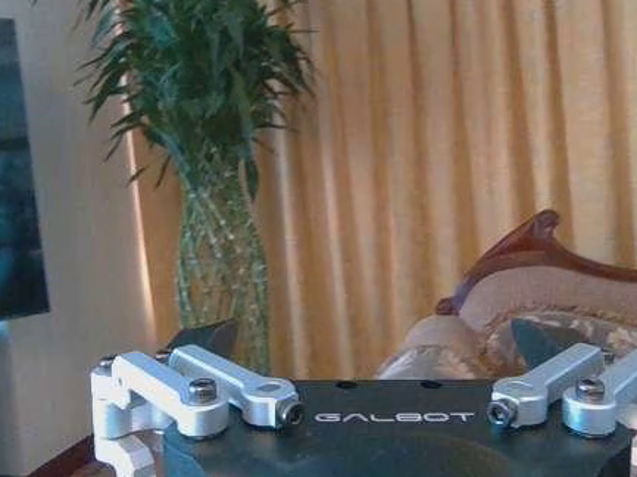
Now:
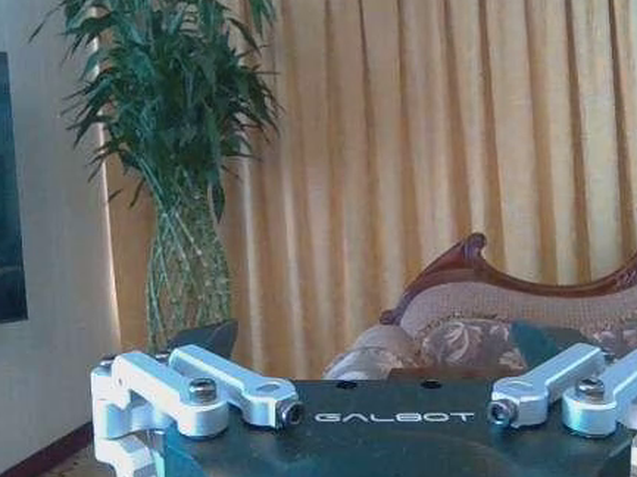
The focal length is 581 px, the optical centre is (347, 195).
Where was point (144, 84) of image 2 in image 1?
[163, 49]
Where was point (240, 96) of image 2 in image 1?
[272, 60]
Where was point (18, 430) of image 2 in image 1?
[49, 426]
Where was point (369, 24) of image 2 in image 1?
out of view
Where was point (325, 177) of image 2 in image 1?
[369, 148]
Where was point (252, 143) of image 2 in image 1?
[287, 112]
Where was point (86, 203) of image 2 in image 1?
[112, 183]
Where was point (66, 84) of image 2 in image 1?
[80, 52]
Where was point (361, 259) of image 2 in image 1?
[410, 239]
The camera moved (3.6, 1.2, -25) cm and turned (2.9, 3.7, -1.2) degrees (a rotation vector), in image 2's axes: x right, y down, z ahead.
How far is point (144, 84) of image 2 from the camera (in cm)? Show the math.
In image 1: (163, 49)
Lens distortion: small
With the camera's turn undone = (163, 49) rotated by (-2.9, -3.7, 1.2) degrees = (126, 73)
Disparity in x = 126 − 144 = -18 px
Pixels from centre = 126 − 347 = -221 px
Depth = (focal length × move right − pixels from centre × move ahead) ÷ disparity = (581 × 3.6 − (-221) × (-25)) ÷ (-18) = (2091.6 − 5525) ÷ (-18) = -3433.4 ÷ (-18) = 190.7 cm
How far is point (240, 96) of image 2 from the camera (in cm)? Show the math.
In image 1: (272, 60)
Lens distortion: small
With the camera's turn undone = (272, 60) rotated by (-2.9, -3.7, 1.2) degrees = (237, 88)
Disparity in y = 88 − 96 = -8 px, too small to triangulate
Depth ≈ 206.4 cm
